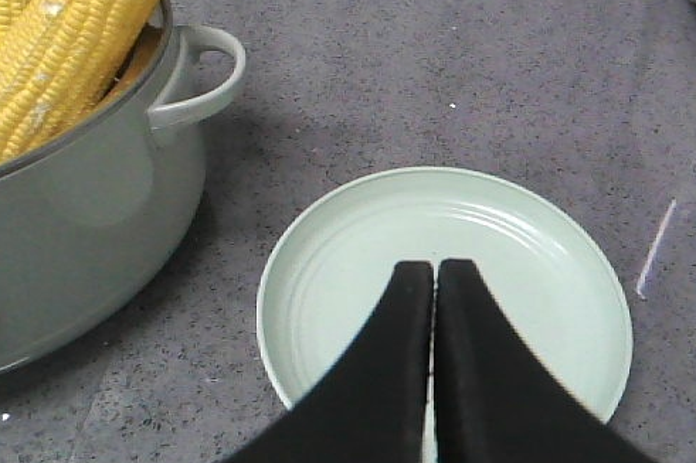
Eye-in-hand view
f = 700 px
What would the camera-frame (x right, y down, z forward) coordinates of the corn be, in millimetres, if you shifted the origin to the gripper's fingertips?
-172, -72, 205
